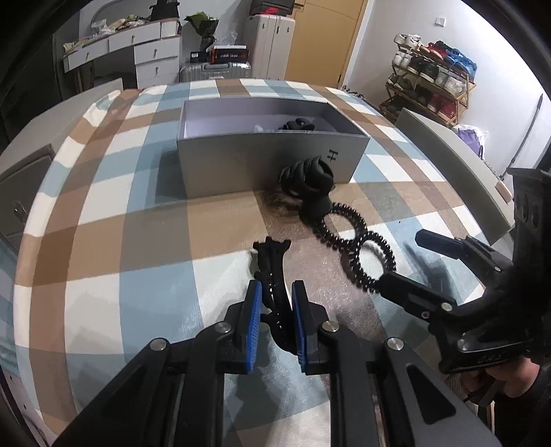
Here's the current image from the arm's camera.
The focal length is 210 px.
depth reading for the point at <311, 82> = 1.88 m
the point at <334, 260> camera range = 0.17 m
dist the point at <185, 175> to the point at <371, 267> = 0.18 m
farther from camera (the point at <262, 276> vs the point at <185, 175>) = the point at <185, 175>
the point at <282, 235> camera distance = 0.18 m
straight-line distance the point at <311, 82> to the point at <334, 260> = 2.44 m
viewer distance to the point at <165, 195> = 0.18 m
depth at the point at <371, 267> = 0.17 m
